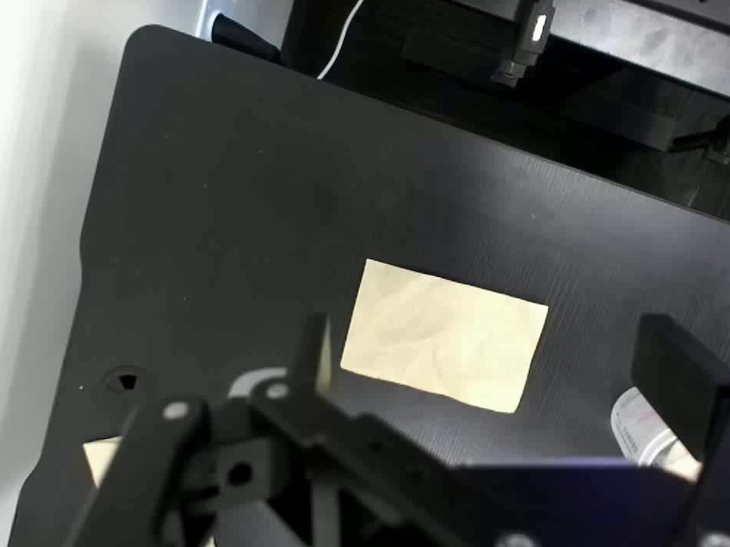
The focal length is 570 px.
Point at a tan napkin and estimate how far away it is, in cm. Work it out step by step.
Location: (442, 339)
Opposite edges: (353, 313), (531, 361)
Apparent span = sqrt((531 - 353)^2 + (361 - 313)^2) = 184 px
Actual span: about 16.6 cm
Distance = focal length * actual span / apparent span = 570 * 16.6 / 184 = 51.4 cm
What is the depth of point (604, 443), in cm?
51.9
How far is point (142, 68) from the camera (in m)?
0.502
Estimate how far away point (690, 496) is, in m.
0.079
